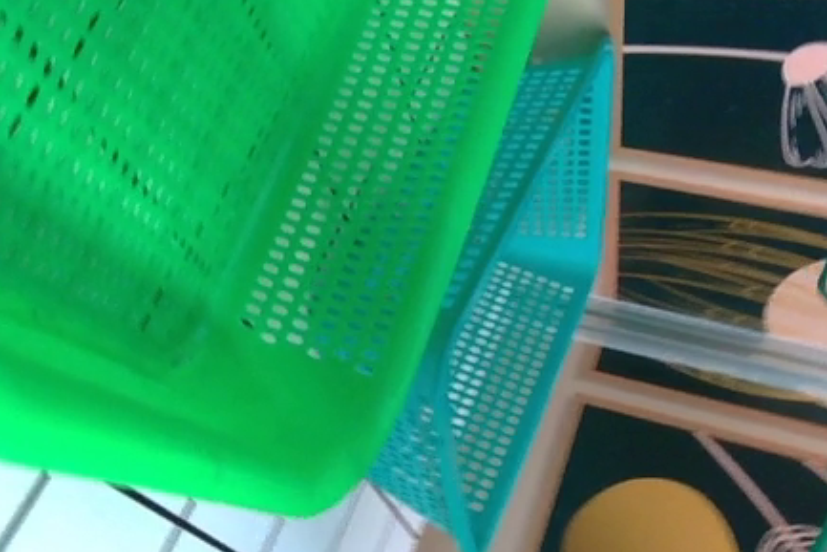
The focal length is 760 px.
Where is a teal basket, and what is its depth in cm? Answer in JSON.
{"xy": [453, 457], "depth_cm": 43.6}
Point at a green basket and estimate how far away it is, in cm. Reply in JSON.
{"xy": [186, 109], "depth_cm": 31.0}
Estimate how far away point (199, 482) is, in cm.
21.8
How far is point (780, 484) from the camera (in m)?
0.800
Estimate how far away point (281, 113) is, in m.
0.368
